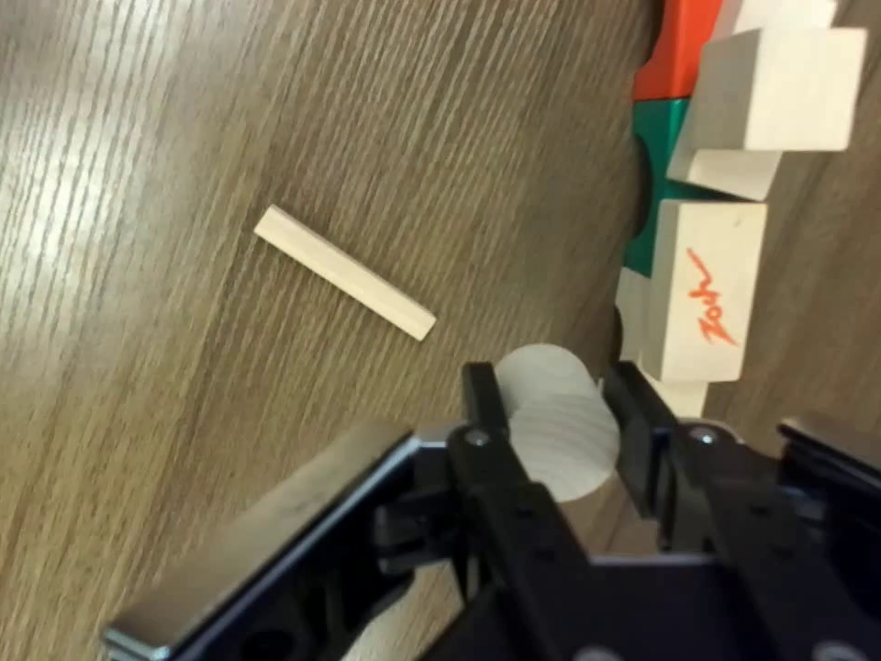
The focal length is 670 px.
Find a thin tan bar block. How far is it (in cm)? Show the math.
Position in the image: (343, 272)
Opposite edges: (261, 217), (430, 330)
Size in the image = √((430 − 261)² + (330 − 217)²) = 203 px
Actual size ≈ 7.1 cm
Depth = focal length × actual size ÷ size in the image = 670 × 7.1 ÷ 203 = 23.4 cm
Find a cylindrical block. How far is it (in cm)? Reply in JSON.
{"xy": [563, 446], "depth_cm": 15.9}
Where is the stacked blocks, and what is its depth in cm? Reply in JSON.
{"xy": [706, 289], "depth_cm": 21.9}
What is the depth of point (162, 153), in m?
0.23
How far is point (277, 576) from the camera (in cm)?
9.0
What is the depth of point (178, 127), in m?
0.23
